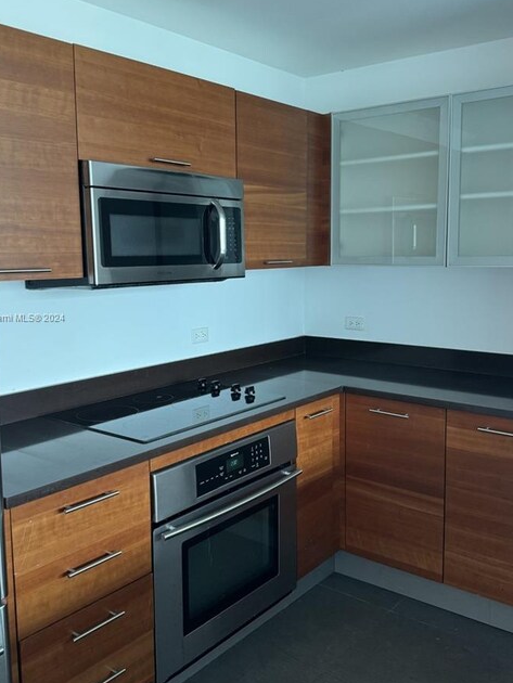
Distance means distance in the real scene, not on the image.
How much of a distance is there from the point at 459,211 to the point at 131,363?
1.51 m

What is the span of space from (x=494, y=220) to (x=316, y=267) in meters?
1.06

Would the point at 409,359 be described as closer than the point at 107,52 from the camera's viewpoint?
No

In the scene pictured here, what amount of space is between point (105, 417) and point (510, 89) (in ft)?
6.55

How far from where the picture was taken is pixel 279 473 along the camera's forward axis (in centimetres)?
244

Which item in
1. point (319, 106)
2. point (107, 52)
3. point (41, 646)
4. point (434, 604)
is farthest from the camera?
point (319, 106)

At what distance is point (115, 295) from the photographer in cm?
253

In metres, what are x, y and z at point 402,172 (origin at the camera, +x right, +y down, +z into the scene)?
(0.66, -0.76, 2.81)

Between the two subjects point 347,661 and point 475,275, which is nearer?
point 347,661

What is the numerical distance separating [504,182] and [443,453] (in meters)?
1.12

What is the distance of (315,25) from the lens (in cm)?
252

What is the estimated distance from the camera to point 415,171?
2760 mm

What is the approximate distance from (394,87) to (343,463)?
184 cm

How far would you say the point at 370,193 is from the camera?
2.94m

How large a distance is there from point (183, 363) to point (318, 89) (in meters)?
1.67

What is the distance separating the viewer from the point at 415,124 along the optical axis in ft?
8.93

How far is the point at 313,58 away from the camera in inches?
117

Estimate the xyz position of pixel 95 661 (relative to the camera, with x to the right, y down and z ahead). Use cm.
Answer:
(-46, 91, 184)

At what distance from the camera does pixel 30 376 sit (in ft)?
7.37

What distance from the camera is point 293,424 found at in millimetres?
2480

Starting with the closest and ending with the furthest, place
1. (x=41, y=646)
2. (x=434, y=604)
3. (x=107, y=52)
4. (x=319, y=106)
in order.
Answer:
(x=41, y=646)
(x=107, y=52)
(x=434, y=604)
(x=319, y=106)

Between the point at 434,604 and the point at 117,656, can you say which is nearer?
the point at 117,656

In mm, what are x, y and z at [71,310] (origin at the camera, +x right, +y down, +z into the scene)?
(-691, -117, 2363)
